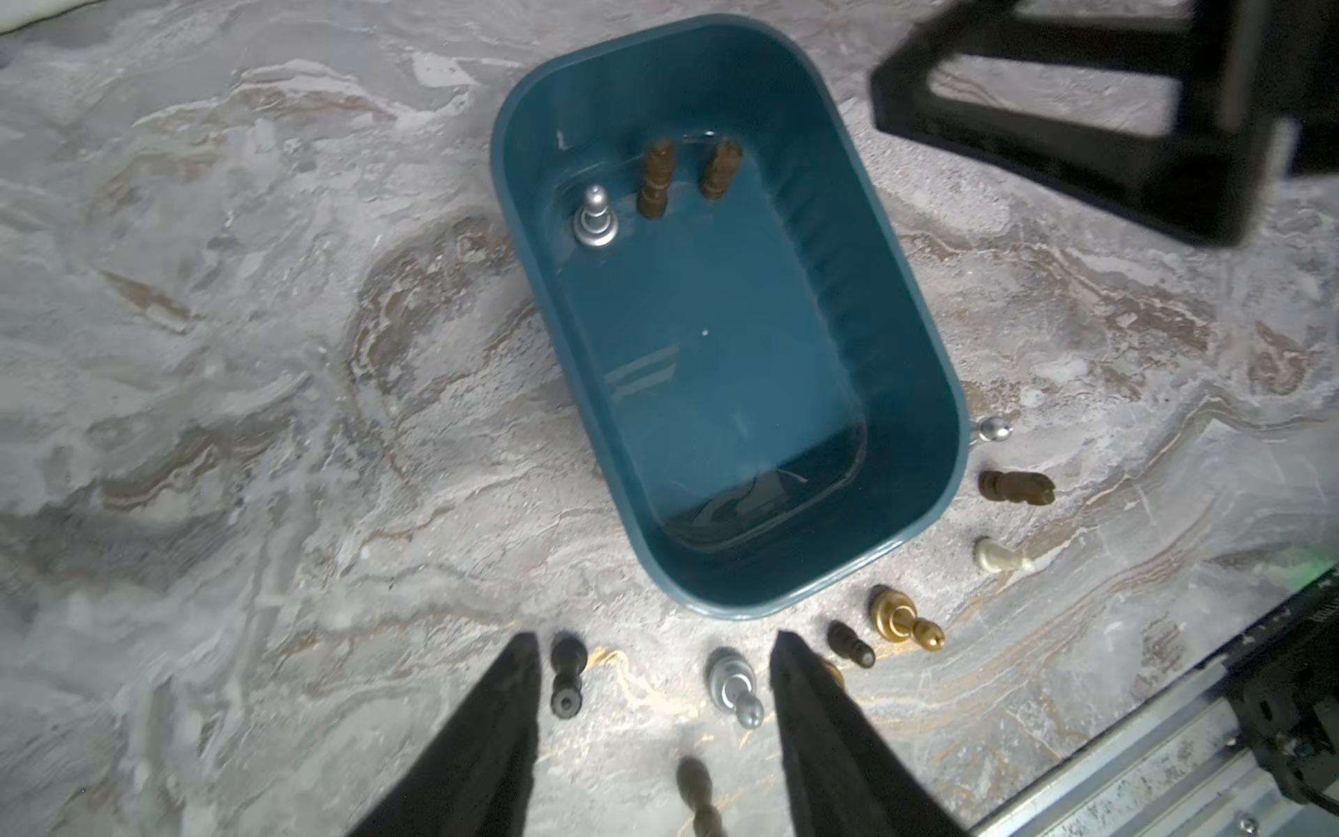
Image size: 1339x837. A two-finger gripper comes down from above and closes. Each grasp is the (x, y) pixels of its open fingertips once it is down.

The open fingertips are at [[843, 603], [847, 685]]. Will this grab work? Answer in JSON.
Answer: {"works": true}

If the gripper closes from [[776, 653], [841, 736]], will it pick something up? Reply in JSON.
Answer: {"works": false, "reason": "misses"}

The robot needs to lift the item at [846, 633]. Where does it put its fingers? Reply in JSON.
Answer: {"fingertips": [[840, 686], [852, 603]]}

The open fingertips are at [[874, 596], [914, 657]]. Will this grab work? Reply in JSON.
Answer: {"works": true}

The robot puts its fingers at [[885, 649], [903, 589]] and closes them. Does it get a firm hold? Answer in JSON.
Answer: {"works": true}

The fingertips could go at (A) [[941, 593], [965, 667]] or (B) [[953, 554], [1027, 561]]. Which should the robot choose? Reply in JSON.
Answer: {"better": "B", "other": "misses"}

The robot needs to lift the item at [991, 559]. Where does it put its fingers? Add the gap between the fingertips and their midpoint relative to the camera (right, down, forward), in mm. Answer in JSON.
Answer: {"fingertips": [[979, 523], [1006, 592]], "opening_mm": 38, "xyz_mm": [189, 85, 265]}

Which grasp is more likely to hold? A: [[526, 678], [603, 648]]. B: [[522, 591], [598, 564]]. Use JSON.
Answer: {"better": "A", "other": "misses"}

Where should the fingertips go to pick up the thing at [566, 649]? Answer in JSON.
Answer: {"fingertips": [[529, 684], [606, 671]]}

